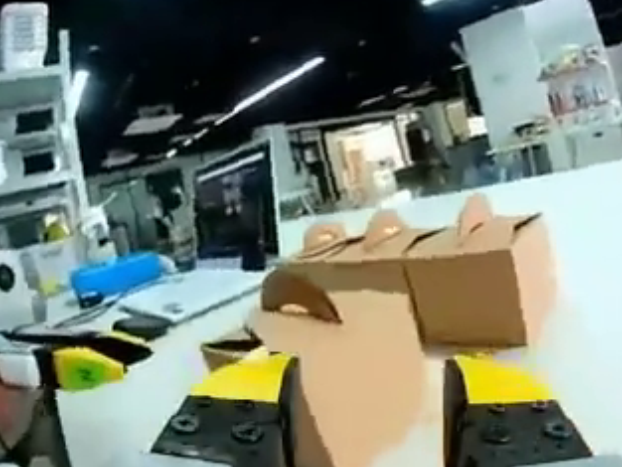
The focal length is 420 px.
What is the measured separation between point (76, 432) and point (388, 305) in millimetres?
317

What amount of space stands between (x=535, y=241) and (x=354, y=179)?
4.84 m

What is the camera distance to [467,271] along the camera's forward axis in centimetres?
29.8

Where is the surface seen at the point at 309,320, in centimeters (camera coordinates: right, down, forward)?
(-0.2, 5.0, 23.7)

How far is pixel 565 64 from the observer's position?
10.425 feet

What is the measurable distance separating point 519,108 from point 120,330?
16.327ft

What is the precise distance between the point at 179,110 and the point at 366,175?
2.63 m

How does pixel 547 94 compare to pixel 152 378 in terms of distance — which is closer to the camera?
pixel 152 378

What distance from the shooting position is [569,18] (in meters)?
3.08

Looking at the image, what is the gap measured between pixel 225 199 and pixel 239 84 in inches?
184.39

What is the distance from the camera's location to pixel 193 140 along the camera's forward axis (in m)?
5.59

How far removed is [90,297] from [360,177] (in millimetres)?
4370

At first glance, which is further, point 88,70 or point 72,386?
point 88,70

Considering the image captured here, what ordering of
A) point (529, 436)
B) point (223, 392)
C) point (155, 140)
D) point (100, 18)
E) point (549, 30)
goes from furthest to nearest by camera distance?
1. point (155, 140)
2. point (549, 30)
3. point (100, 18)
4. point (223, 392)
5. point (529, 436)

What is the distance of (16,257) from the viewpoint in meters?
1.80

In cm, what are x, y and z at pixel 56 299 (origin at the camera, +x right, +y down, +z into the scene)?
(-87.2, 25.6, 123.5)

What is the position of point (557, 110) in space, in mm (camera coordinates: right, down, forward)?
(2335, -1120, 3360)

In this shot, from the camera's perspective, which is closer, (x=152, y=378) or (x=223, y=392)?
(x=223, y=392)

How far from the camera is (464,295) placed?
0.31 meters

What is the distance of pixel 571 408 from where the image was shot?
0.641ft

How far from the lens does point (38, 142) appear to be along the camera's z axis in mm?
2943

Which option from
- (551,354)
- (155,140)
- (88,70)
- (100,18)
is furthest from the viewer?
(155,140)

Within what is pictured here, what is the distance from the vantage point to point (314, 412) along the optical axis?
19.2cm
